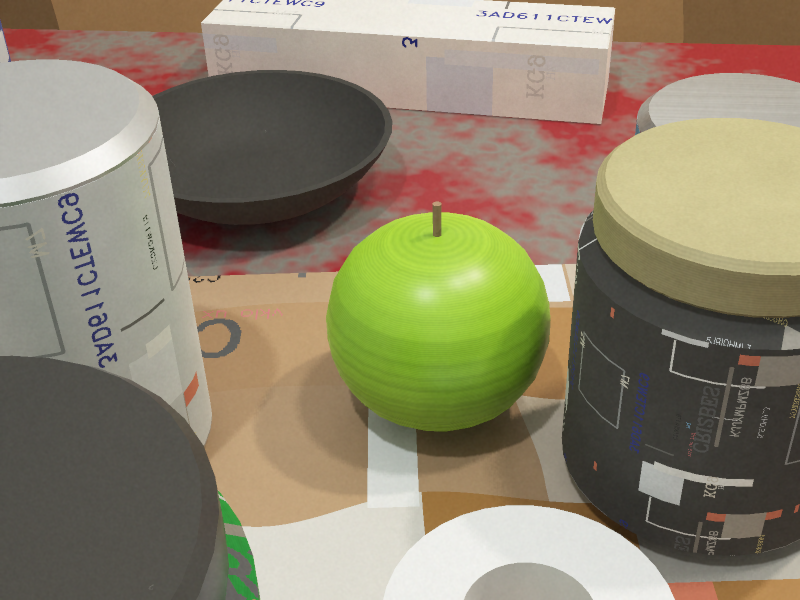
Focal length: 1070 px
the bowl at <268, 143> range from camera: 47 cm.
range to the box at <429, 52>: 48 cm.
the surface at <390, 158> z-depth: 47 cm.
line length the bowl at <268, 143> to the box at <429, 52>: 8 cm.
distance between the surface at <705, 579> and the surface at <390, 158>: 25 cm.
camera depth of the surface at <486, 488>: 31 cm.
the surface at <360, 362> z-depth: 30 cm.
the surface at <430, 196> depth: 44 cm.
